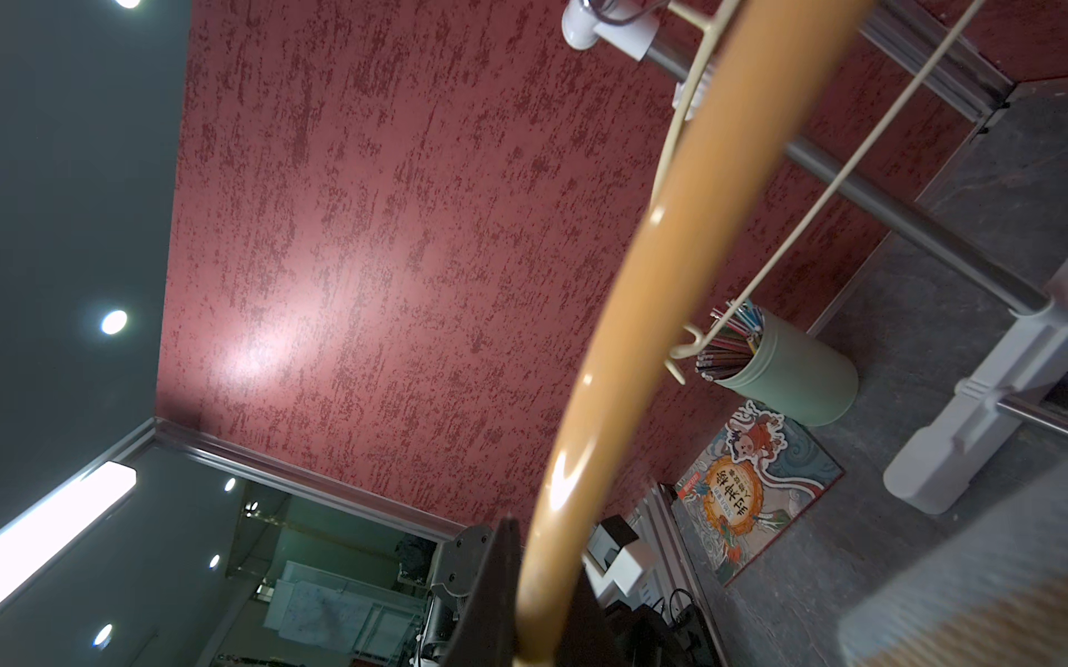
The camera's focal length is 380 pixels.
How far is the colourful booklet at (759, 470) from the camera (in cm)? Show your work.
Actual size ≈ 23.0 cm
Edges: (696, 531), (803, 429)
Size in pixels = √((803 - 696)² + (531 - 429)²) = 148 px
Depth = focal length · actual size / size in pixels = 380 · 23.0 / 148 = 59.1 cm
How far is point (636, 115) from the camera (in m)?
0.503
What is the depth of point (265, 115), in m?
0.499
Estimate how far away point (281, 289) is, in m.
0.596
